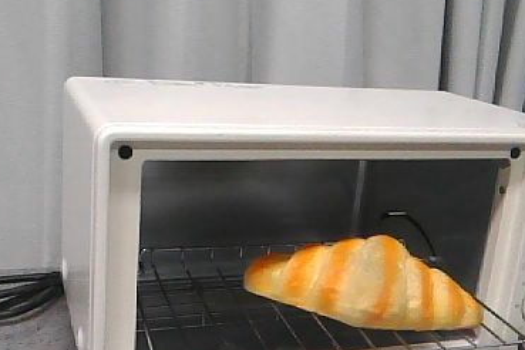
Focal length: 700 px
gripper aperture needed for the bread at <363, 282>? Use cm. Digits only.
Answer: 5.8
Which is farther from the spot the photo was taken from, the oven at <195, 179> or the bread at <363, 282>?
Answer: oven
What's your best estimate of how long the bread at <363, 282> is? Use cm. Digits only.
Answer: 13.8
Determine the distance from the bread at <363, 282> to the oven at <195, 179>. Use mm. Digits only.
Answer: 208
